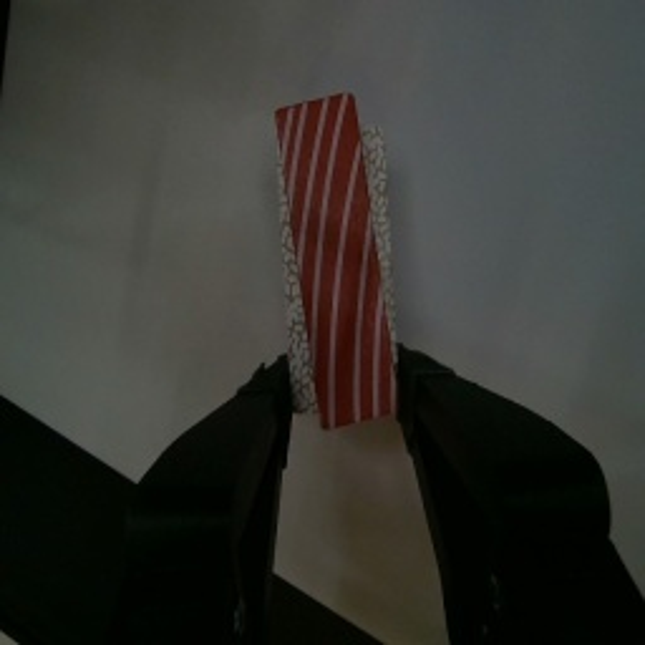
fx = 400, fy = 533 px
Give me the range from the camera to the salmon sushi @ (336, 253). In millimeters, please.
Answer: Estimated at 122 mm.
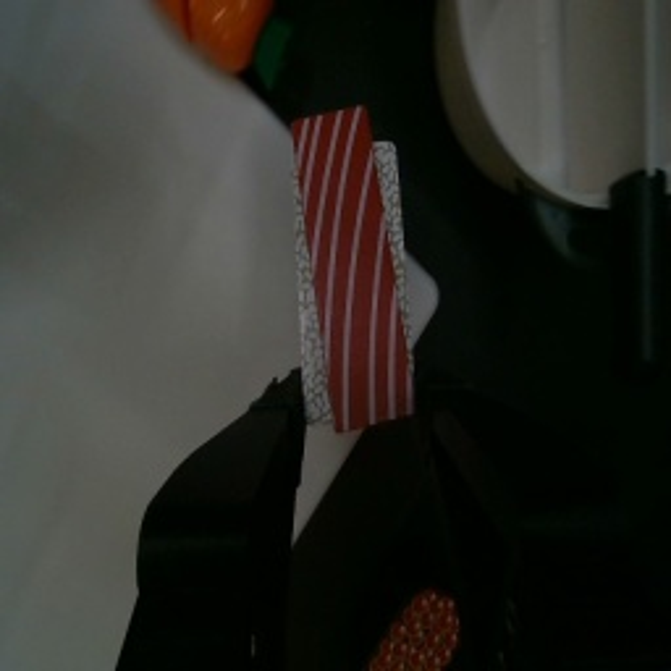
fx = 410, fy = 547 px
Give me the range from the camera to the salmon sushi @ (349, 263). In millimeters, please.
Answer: Estimated at 117 mm.
